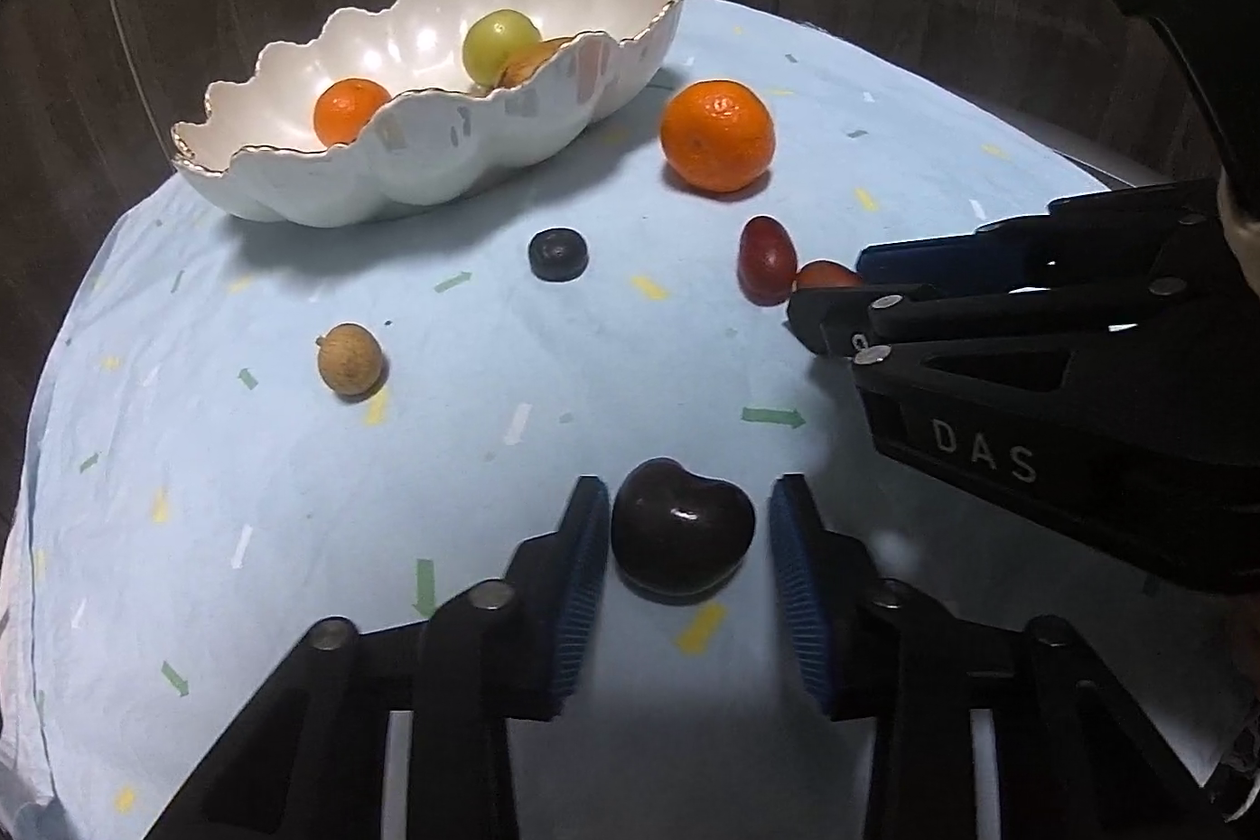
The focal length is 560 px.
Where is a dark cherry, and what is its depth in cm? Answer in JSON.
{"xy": [683, 528], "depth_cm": 10.3}
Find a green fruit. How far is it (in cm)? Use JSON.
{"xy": [502, 32], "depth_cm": 25.8}
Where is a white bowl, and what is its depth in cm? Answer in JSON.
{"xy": [442, 137], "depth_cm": 16.1}
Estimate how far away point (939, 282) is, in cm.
14.3
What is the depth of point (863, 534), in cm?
11.9
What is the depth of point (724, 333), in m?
0.163
